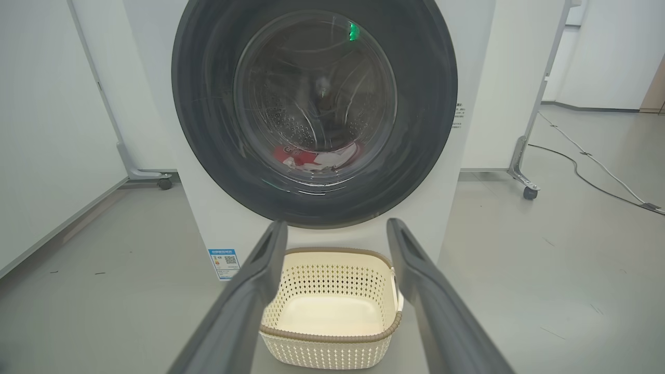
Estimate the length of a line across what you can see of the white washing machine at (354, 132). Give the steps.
Actual size ≈ 51.3 cm
Endpoints: (167, 132), (467, 132)
Size in the image = 467 - 167 = 300 px
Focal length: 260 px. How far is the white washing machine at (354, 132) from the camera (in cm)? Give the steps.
Distance = focal length * actual size / size in the image = 260 * 51.3 / 300 = 44.5 cm
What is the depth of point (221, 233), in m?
0.55
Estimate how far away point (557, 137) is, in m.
1.80
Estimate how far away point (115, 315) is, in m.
0.53
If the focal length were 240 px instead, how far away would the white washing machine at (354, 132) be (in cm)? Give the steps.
Distance = focal length * actual size / size in the image = 240 * 51.3 / 300 = 41.0 cm
